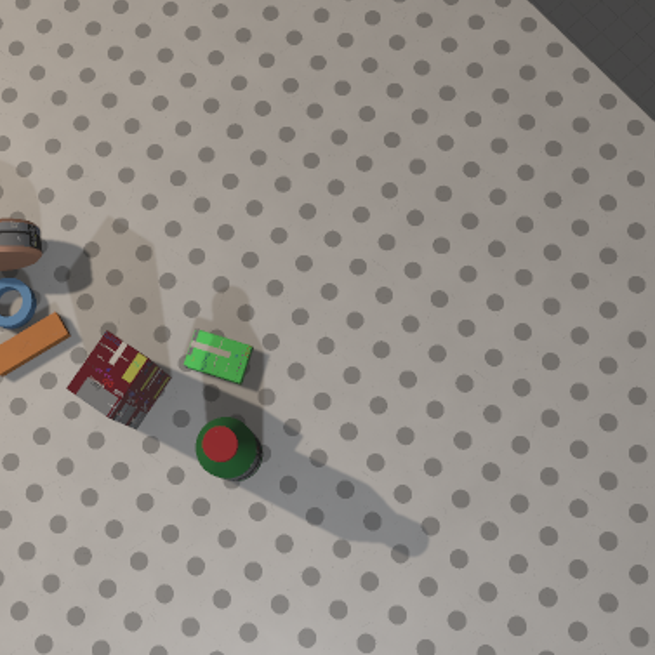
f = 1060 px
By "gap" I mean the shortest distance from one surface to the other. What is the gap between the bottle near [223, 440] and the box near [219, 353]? 4.2 centimetres
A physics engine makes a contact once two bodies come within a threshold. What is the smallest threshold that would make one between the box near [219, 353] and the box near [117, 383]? 1.7 centimetres
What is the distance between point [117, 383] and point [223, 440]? 11.5 centimetres
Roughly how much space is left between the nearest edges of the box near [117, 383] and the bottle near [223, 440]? 7.1 centimetres
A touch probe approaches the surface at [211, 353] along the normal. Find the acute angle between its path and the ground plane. 90°
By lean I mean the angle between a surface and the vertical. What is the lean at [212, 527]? 90°
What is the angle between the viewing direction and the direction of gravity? 9°
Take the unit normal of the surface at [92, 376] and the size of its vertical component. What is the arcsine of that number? 90°
